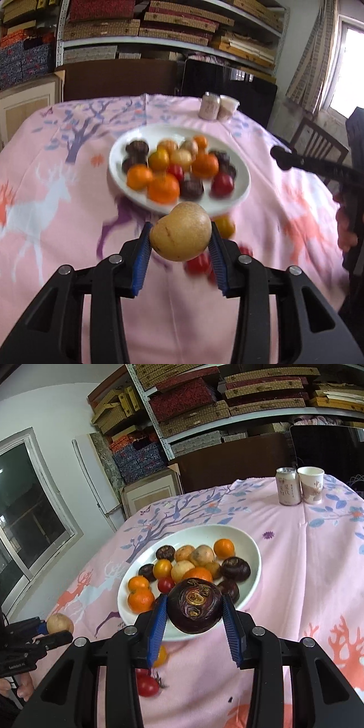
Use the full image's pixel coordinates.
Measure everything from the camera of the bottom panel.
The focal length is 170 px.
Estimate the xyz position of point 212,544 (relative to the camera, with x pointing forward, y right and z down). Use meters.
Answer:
(0.345, 0.062, -0.003)

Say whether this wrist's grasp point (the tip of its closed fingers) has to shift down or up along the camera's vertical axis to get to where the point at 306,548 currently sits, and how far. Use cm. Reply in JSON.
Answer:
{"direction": "up", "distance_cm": 4.1}

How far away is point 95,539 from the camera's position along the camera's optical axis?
1407mm

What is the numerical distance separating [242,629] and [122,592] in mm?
273

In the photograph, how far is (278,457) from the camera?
35.54 inches

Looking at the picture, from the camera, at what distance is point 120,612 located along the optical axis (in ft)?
0.831

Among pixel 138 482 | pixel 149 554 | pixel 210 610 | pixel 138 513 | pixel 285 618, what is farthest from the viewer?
pixel 138 482

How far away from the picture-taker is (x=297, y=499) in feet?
1.163

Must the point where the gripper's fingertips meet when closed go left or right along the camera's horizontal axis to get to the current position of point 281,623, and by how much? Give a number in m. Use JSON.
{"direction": "right", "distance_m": 0.108}

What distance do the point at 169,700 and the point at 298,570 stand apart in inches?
10.13

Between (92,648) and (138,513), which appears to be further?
(138,513)

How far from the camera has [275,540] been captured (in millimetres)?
297

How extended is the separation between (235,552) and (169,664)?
211mm

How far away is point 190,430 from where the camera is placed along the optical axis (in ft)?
3.471

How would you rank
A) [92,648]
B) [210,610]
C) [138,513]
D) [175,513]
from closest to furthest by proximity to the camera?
[92,648]
[210,610]
[175,513]
[138,513]

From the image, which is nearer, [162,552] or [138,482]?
[162,552]

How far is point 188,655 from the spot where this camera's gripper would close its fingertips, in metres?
0.116

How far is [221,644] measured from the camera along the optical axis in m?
0.186

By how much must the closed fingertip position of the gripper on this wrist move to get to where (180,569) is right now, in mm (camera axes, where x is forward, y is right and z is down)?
(154, -13, -5)

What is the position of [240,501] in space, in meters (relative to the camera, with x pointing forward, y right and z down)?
(0.481, 0.172, -0.133)

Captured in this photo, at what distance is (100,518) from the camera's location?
1.456 metres

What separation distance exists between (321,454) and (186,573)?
1.110 meters

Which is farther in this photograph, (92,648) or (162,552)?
(162,552)

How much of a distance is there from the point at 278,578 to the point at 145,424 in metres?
1.960

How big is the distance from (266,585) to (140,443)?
1.687 meters

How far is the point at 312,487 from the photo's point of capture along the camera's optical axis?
1.012 ft

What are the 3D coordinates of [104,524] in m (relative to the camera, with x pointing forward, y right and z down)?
(1.493, -0.729, -0.210)
